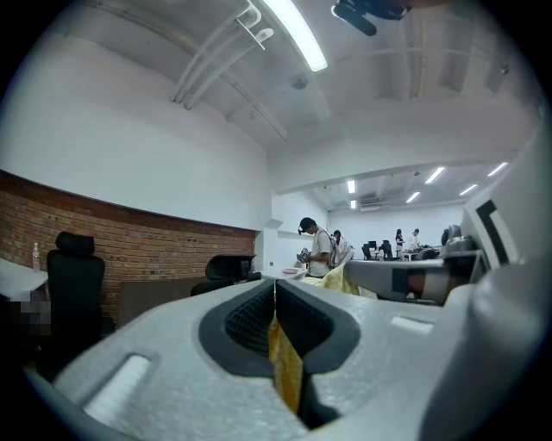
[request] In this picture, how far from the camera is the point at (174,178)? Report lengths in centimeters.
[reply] That's 112.7 centimeters.
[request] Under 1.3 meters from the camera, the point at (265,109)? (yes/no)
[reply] no
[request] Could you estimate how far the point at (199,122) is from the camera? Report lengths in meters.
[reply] Roughly 1.336 meters from the viewpoint.
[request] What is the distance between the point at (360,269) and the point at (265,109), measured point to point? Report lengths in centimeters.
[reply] Estimated: 242.7 centimeters.
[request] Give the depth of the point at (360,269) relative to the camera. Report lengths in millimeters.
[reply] 119 millimeters, roughly.
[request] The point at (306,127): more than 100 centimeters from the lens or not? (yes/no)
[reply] yes
